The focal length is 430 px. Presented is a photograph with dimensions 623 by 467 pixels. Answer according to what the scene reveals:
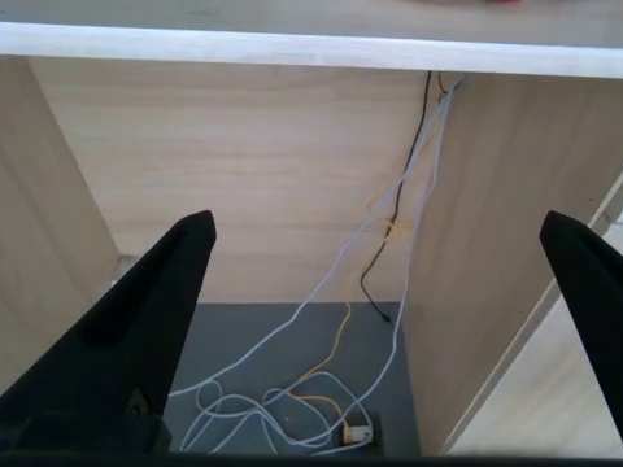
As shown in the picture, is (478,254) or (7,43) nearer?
(7,43)

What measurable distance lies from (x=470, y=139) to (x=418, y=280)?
424 millimetres

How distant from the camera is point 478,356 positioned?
2.122 ft

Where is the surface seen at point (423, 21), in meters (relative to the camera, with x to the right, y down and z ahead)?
(0.073, -0.136, 0.268)

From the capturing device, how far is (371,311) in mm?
1214

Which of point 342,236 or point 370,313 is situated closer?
point 342,236

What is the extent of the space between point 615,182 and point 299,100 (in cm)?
56.6

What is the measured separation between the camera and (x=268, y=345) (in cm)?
116.9

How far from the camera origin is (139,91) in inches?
31.41

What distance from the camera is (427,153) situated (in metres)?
0.848

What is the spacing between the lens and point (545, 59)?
25.3 centimetres

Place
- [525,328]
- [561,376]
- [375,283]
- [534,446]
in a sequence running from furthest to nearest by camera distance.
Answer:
[375,283] → [534,446] → [561,376] → [525,328]

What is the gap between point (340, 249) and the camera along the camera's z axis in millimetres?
1081

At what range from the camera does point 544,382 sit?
584mm

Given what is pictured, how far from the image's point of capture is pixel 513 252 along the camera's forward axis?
0.536 meters

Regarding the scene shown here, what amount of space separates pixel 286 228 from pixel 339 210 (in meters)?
0.142

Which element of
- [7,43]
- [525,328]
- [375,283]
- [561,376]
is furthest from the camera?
[375,283]

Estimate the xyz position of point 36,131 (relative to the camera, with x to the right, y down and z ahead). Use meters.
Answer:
(-0.481, -0.179, 0.795)

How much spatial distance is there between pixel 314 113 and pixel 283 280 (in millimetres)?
527

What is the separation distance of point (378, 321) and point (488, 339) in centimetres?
59.8

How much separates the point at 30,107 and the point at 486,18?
78.4cm

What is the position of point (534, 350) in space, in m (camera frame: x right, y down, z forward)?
(0.292, 0.155, 0.525)
